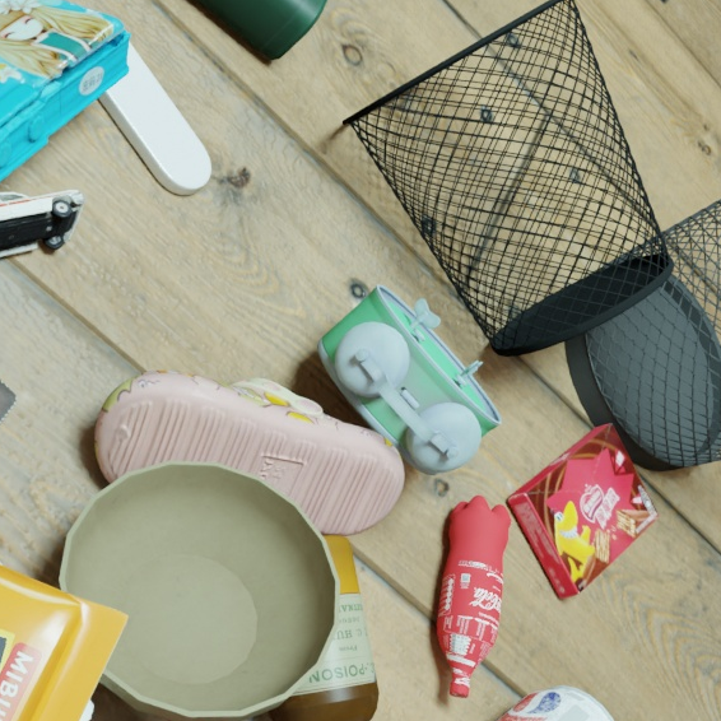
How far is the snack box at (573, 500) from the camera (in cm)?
91.6
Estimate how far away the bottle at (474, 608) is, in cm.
80.9
